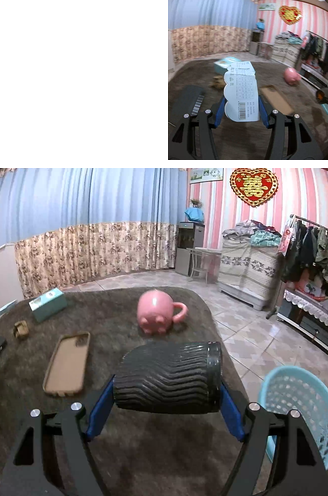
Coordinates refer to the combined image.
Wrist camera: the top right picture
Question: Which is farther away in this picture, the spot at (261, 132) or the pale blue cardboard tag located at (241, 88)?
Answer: spot at (261, 132)

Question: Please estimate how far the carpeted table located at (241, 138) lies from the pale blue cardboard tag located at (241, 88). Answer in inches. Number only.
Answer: 4.4

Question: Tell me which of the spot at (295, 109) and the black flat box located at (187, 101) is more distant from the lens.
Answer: spot at (295, 109)

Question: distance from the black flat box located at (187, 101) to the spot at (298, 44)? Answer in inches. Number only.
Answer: 86.6

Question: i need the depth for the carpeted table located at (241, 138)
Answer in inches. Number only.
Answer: 5.0

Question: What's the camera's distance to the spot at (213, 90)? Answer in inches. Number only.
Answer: 9.2

